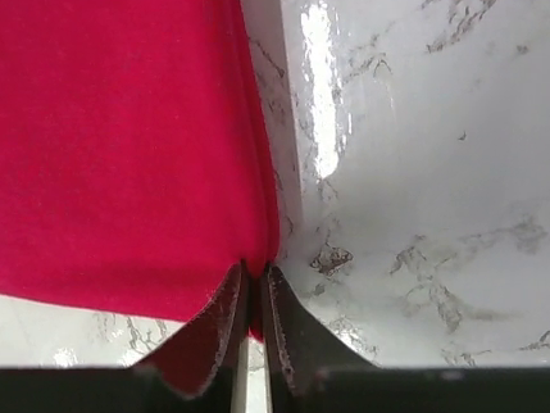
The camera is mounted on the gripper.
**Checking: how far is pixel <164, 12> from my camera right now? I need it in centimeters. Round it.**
About 12 centimeters.

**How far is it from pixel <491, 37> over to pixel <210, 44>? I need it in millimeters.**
About 63 millimeters.

